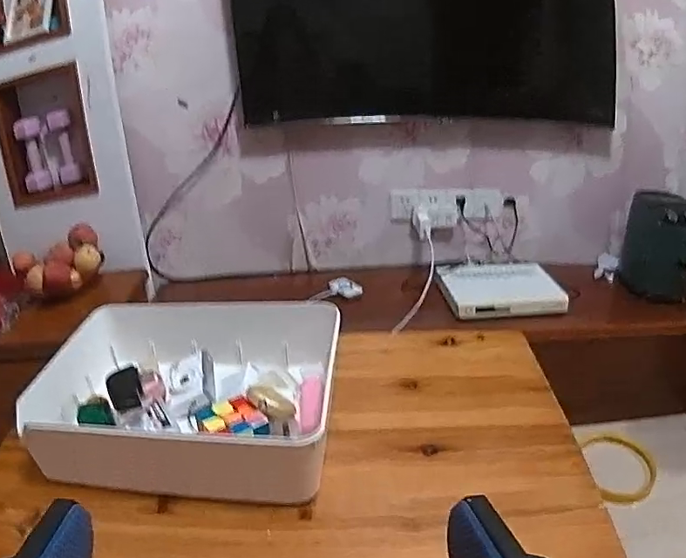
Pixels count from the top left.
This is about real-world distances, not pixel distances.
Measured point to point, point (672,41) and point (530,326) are 3.5ft apart.
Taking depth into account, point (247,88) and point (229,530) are 3.8ft apart.
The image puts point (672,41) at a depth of 4.4ft.
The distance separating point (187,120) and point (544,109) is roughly 3.2ft.
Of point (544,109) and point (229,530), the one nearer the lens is point (229,530).
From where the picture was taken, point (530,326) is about 4.2ft away.
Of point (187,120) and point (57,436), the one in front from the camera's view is point (57,436).
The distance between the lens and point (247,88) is 4.3ft.
